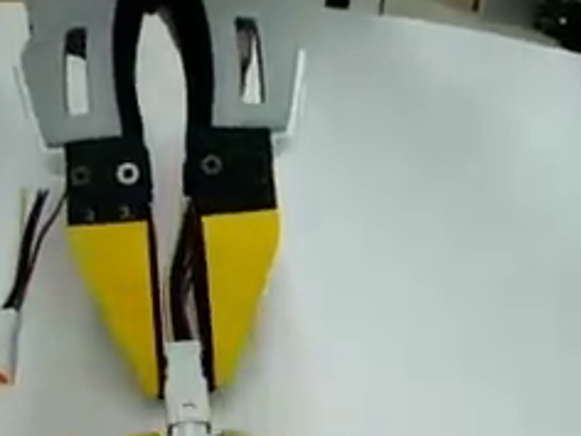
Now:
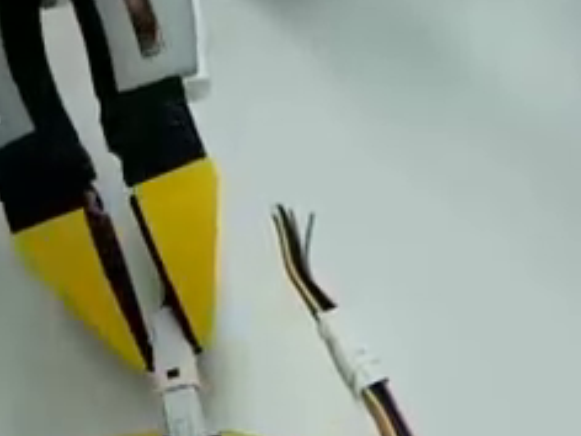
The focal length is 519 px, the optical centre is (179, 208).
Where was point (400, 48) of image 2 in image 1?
[400, 89]
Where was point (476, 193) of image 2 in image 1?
[427, 260]
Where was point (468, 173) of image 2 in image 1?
[427, 236]
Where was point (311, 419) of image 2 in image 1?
out of view
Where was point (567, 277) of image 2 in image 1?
[514, 385]
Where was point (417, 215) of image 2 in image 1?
[339, 273]
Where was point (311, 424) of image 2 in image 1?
out of view
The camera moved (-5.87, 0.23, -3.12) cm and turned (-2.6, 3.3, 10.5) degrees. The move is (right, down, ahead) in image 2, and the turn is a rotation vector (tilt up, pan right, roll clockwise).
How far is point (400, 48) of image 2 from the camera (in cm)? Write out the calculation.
Match in image 1: (400, 89)
Lens distortion: too large to triangulate
Depth ≈ 38.2 cm
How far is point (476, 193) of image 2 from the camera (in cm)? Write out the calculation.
Match in image 1: (427, 260)
Lens distortion: too large to triangulate
Depth ≈ 23.4 cm
